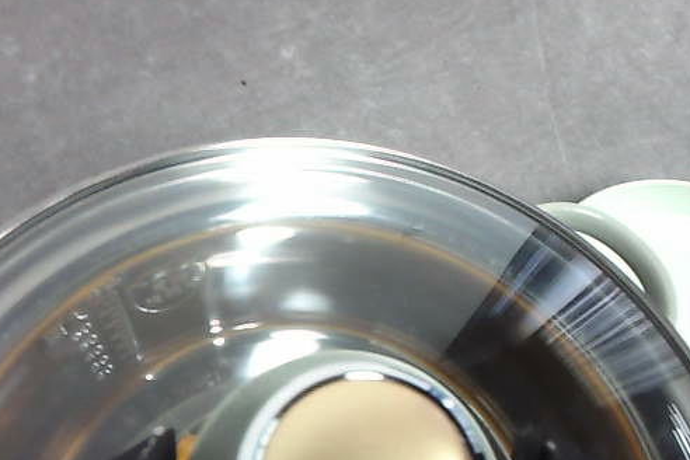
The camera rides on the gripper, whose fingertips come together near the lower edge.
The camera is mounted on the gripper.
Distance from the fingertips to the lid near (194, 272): 10.4cm.
